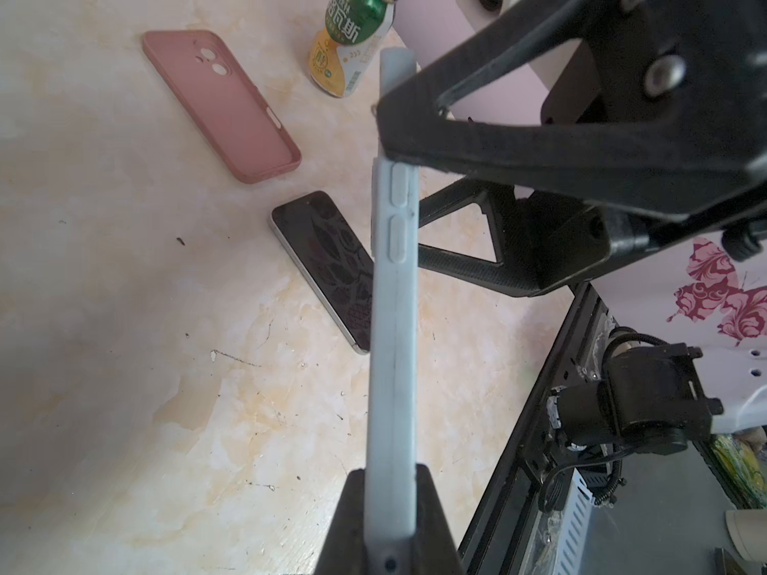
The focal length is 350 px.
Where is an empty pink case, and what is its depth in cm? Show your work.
Pixel: (220, 101)
Edges: (172, 31), (276, 175)
Apparent size = √((276 − 172)² + (175 − 31)²) = 178 px
Real size ≈ 16.0 cm
Depth = focal length × real size / apparent size = 350 × 16.0 / 178 = 31.5 cm
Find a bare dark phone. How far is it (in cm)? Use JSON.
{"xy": [325, 266], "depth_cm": 31.3}
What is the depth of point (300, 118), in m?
0.379
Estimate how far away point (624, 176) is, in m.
0.076
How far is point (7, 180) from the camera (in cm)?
21.0
